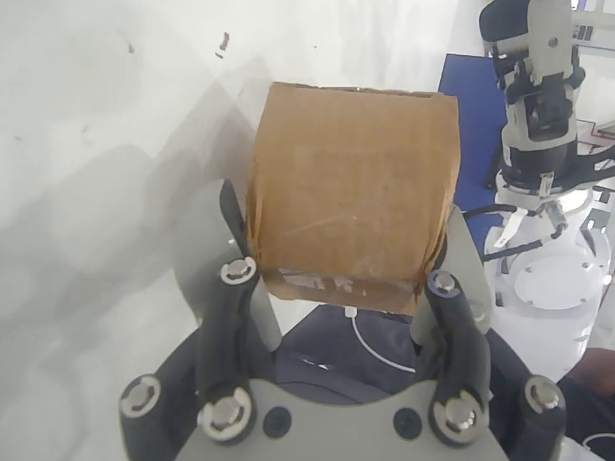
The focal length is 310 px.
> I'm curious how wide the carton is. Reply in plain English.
A gripper closing on the carton needs an opening of about 7.4 centimetres.
